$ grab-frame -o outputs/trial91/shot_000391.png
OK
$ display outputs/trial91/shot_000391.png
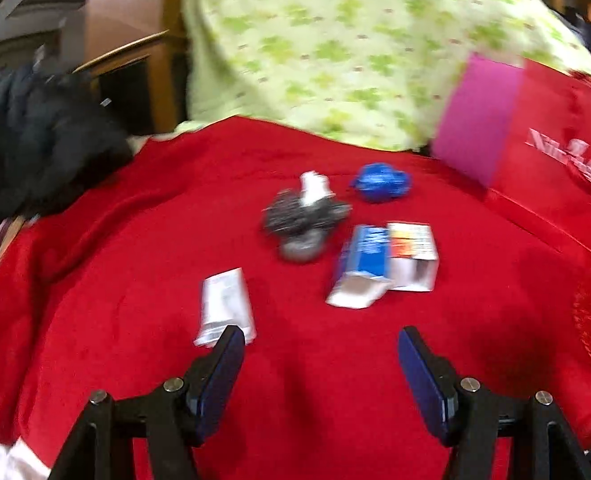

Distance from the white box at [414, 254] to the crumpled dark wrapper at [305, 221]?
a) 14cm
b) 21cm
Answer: a
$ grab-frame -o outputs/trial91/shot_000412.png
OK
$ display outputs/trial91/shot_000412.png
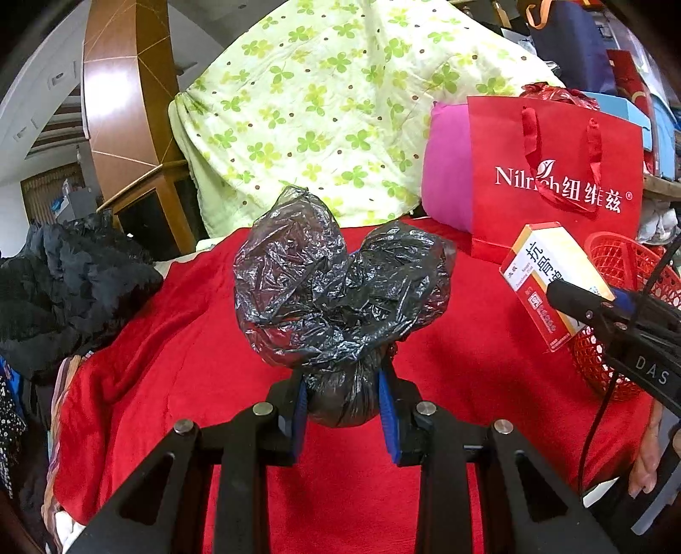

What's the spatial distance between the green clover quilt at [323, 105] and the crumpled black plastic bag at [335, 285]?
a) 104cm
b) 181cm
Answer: a
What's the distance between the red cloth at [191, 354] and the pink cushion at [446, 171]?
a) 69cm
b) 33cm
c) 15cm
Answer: a
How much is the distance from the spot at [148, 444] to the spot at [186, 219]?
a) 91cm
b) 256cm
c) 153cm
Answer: a
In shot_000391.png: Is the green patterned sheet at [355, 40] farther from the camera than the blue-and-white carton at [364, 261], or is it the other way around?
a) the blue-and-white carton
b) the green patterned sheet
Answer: b
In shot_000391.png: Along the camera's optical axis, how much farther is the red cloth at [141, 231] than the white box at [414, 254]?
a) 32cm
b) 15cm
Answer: b
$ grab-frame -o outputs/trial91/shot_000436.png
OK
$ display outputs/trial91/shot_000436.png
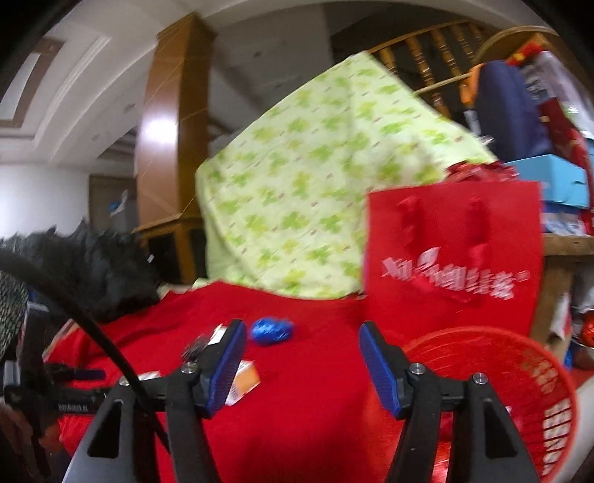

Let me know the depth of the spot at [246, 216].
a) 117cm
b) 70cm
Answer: a
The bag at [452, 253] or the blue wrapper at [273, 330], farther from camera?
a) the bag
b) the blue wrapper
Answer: b
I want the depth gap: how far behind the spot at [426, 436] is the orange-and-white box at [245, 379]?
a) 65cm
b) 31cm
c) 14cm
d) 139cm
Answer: b
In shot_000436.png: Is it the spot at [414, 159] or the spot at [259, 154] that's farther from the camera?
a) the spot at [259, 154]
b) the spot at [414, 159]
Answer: a
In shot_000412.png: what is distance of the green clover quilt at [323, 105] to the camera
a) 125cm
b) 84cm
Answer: b
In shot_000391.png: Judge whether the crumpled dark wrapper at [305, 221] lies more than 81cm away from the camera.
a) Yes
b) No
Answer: b
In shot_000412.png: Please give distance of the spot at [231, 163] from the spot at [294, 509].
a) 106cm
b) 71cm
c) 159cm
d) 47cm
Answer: a
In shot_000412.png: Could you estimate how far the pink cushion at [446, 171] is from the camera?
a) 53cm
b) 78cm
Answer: a
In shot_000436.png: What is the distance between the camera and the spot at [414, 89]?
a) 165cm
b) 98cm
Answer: b
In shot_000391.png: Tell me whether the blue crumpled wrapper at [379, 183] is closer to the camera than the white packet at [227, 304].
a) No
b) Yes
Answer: a
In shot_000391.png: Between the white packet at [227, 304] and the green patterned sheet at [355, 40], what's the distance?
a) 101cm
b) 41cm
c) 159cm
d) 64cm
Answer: a
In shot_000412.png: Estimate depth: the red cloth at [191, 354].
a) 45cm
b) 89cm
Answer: a
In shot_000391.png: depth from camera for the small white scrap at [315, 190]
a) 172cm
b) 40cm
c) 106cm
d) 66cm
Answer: b
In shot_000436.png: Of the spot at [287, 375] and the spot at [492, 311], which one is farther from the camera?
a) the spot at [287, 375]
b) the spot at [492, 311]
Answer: a
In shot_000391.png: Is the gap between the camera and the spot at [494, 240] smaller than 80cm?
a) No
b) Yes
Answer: b
